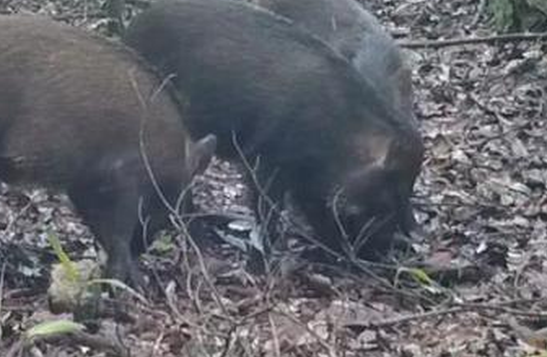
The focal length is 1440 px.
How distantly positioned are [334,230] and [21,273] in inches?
58.5

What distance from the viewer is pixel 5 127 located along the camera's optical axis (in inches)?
232

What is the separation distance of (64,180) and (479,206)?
7.07ft

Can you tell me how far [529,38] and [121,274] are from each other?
3322 millimetres

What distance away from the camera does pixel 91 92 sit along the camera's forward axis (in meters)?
6.05

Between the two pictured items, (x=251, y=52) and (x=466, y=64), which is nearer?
(x=251, y=52)

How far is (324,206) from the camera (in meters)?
6.69

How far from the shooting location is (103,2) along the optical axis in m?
10.3

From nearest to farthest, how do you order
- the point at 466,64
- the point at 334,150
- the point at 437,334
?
1. the point at 437,334
2. the point at 334,150
3. the point at 466,64

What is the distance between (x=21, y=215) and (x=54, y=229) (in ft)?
0.66

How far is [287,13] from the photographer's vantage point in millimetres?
8006

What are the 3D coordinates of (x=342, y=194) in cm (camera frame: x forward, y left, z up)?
(663, -32, -7)

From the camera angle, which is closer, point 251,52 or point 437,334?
point 437,334

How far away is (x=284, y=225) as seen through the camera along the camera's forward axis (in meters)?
6.88

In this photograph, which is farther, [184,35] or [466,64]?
[466,64]

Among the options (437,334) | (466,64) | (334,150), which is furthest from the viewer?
(466,64)

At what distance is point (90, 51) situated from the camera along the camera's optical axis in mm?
6115

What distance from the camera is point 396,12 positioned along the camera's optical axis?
32.8 feet

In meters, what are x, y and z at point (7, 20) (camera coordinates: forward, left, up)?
(6.04, 1.13, 0.67)

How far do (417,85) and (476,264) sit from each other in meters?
2.63

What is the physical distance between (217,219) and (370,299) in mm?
1302

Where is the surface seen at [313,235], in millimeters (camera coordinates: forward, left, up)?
(6839, -188, -270)

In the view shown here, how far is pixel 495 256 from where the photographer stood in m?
6.44
